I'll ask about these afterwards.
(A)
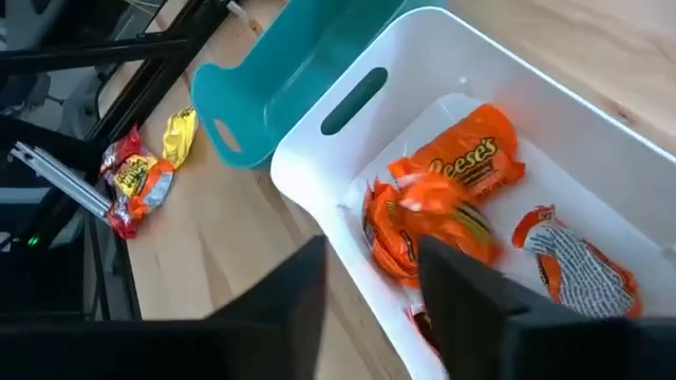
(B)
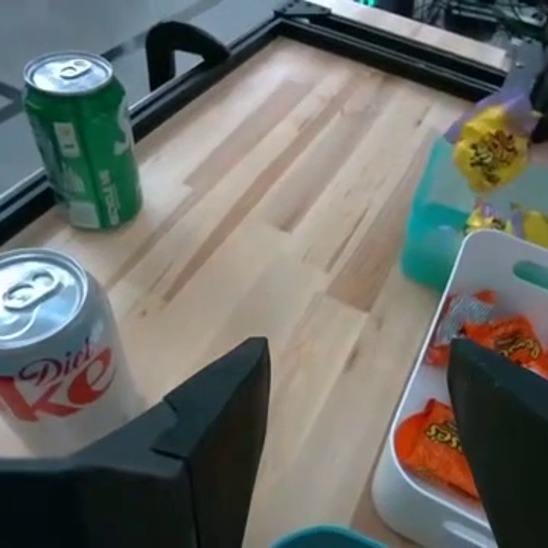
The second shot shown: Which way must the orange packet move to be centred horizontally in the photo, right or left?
Left.
